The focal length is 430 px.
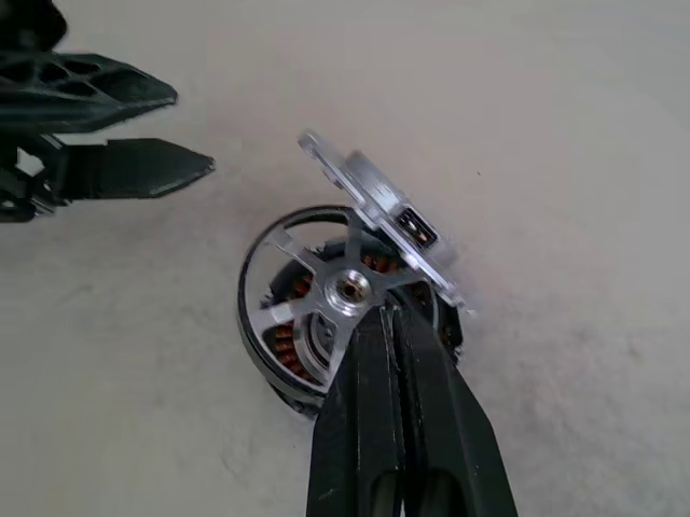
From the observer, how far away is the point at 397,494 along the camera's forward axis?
0.060 metres

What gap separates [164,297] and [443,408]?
183mm

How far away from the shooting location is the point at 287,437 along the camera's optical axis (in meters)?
0.173

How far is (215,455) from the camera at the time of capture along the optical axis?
0.565ft

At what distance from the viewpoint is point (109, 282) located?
225 millimetres

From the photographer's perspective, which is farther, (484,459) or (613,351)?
(613,351)

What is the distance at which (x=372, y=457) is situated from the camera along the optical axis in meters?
0.061

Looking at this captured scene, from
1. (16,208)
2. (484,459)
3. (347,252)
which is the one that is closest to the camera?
(484,459)

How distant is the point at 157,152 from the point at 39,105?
0.052 meters

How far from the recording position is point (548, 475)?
167mm

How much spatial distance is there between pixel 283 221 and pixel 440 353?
0.121m

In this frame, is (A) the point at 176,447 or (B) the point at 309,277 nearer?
(B) the point at 309,277

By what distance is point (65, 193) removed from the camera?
177 millimetres

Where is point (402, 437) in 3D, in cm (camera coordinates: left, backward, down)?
(-1.0, -6.5, 2.8)

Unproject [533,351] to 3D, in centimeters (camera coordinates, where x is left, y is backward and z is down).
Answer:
(-8.9, -19.4, 4.3)

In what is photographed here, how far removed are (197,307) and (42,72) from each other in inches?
4.58

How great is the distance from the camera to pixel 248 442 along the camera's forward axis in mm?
173

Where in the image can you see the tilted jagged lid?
[381,221]
